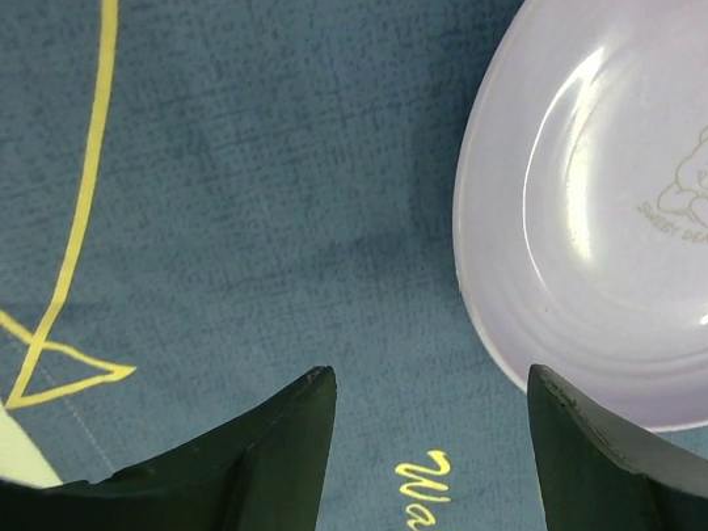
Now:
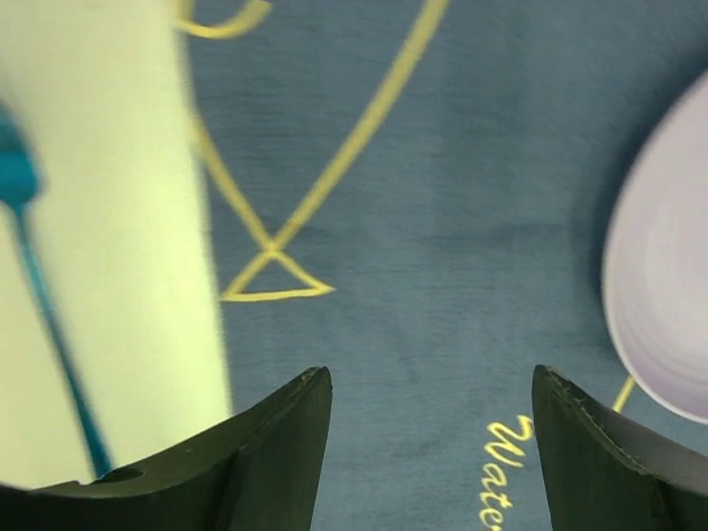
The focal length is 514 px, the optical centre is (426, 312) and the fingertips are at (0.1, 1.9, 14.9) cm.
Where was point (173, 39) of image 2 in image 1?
out of view
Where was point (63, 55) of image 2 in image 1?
out of view
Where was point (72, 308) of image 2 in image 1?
out of view
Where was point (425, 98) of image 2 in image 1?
[152, 110]
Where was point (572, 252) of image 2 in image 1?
[428, 263]
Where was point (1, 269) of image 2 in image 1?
out of view
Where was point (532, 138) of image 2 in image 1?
[321, 127]
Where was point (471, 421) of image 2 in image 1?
[371, 468]
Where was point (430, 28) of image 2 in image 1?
[115, 9]
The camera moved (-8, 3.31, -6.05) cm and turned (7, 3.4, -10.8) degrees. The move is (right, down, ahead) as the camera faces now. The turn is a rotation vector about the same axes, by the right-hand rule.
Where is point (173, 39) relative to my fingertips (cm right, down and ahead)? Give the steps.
Match in image 1: out of view, so can't triangulate
Estimated depth ≈ 19.7 cm
Right of the camera ≈ -9.8 cm
Down from the camera ≈ -10.6 cm
Offset = (right, down, depth) - fingertips = (-9.8, -10.6, 19.7) - (0.1, 1.9, 14.9) = (-9.9, -12.5, 4.8) cm
Between the fingers? no
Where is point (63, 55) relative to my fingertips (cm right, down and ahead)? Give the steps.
Match in image 1: out of view, so can't triangulate
Estimated depth ≈ 19.5 cm
Right of the camera ≈ -14.0 cm
Down from the camera ≈ -9.9 cm
Offset = (right, down, depth) - fingertips = (-14.0, -9.9, 19.5) - (0.1, 1.9, 14.9) = (-14.1, -11.8, 4.6) cm
Between the fingers? no
